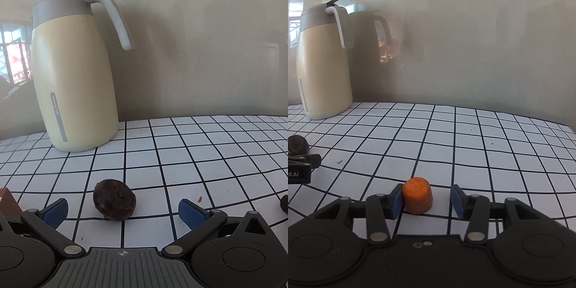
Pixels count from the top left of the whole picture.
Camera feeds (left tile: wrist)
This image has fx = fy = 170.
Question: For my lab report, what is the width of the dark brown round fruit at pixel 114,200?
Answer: 0.044 m

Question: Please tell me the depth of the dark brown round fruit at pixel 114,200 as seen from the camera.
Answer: 0.149 m

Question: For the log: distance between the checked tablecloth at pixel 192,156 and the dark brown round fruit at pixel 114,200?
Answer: 0.141 m

